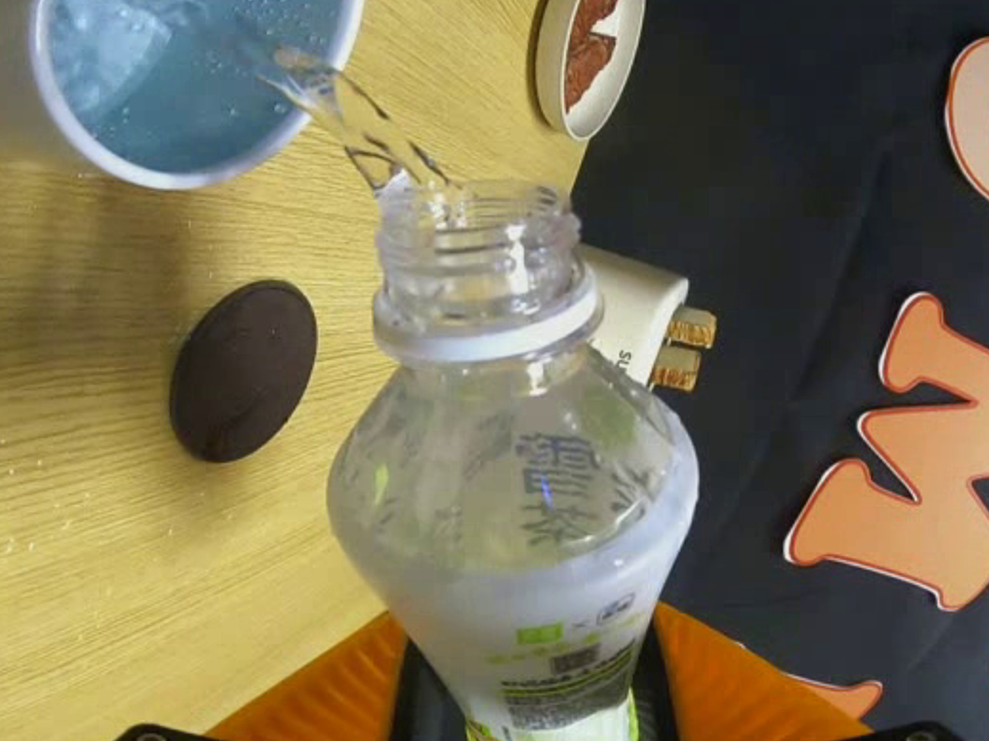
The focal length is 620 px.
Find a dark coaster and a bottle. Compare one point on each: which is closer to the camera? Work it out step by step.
Dark coaster: pixel (242, 368), depth ≈ 28.9 cm
Bottle: pixel (513, 473), depth ≈ 8.2 cm
Depths: 8.2 < 28.9
Closer: bottle
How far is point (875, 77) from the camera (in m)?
0.573
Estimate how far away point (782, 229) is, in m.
0.609
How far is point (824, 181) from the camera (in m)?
0.595
